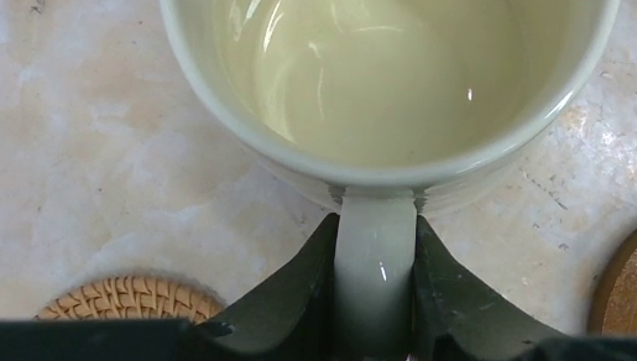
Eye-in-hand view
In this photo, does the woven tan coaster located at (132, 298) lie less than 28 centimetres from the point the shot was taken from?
Yes.
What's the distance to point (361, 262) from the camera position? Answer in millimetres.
105 millimetres.
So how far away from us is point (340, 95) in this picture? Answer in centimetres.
15.2 centimetres.
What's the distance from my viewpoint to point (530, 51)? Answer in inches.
5.2 inches.
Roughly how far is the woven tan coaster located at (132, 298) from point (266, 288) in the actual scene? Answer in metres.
0.121 metres.
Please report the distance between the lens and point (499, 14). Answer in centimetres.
14.0 centimetres.
